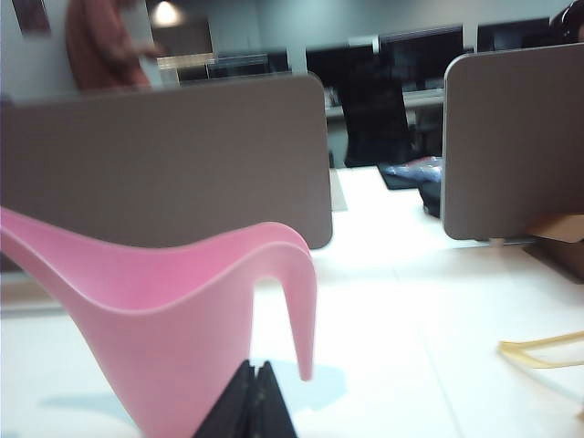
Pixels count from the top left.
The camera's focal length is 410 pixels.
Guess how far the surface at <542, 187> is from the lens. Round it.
0.71 meters
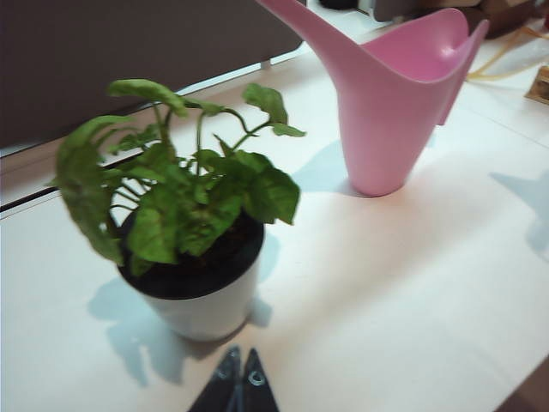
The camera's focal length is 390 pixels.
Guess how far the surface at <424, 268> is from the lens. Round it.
0.47 meters
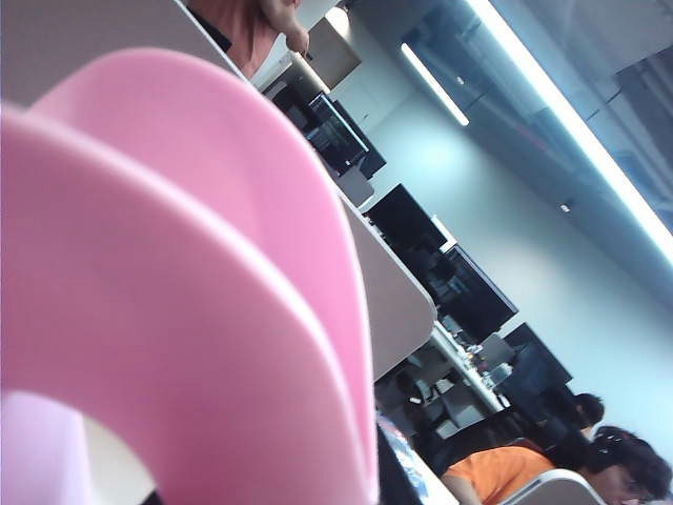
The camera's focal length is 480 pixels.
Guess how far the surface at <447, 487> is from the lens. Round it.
1.36 meters
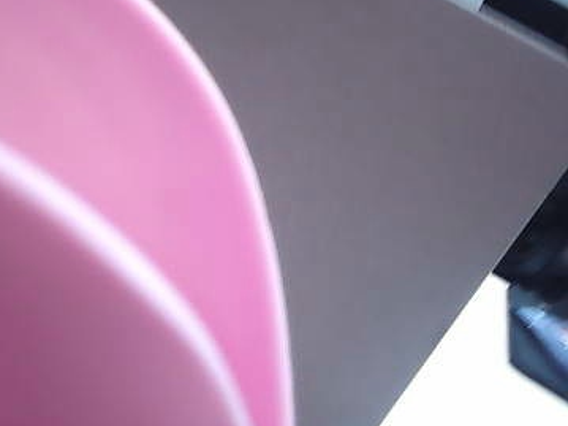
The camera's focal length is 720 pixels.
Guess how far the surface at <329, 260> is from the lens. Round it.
0.48 meters
